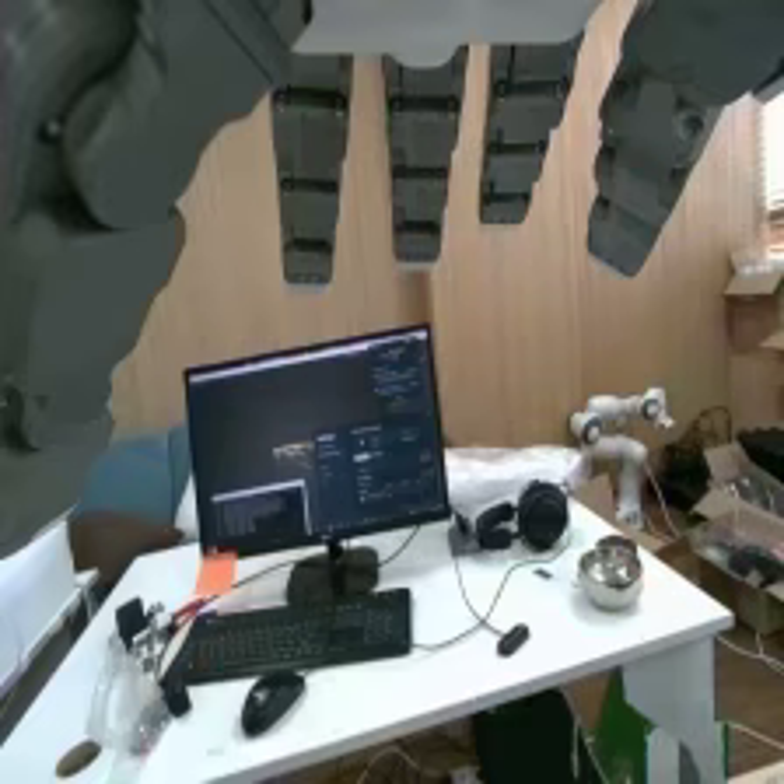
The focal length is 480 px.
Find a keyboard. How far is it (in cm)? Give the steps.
Location: (372, 628)
Edge pixels: (181, 653), (409, 621)
Apparent size = sqrt((409 - 181)^2 + (653 - 621)^2) = 230 px
Physical size: about 41.8 cm
Distance from the camera = focal length * physical size / apparent size = 480 * 41.8 / 230 = 87.2 cm
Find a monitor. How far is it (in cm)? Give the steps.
Location: (330, 446)
Edge pixels: (198, 478), (441, 453)
Apparent size = sqrt((441 - 198)^2 + (478 - 453)^2) = 244 px
Physical size: about 51.9 cm
Distance from the camera = focal length * physical size / apparent size = 480 * 51.9 / 244 = 102.1 cm
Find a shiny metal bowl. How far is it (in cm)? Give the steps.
Location: (610, 579)
Edge pixels: (579, 579), (642, 579)
Apparent size = 642 - 579 = 63 px
Physical size: about 10.7 cm
Distance from the camera = focal length * physical size / apparent size = 480 * 10.7 / 63 = 81.5 cm
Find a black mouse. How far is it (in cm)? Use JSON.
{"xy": [271, 698], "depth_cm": 70.7}
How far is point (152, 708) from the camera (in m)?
0.72
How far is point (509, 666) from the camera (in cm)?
75.5
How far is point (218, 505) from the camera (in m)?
1.01
